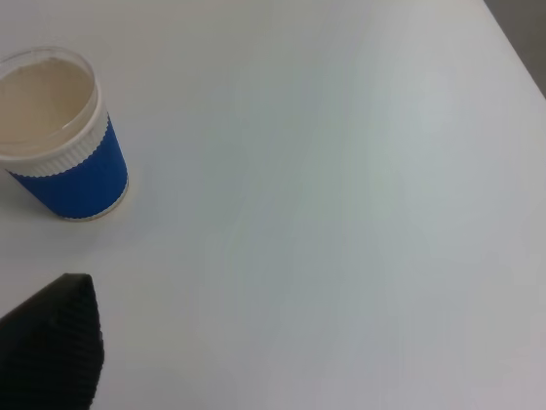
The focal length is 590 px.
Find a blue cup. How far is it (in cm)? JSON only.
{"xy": [63, 150], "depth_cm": 33.7}
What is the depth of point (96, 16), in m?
0.54
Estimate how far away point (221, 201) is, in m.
0.41
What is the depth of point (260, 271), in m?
0.38
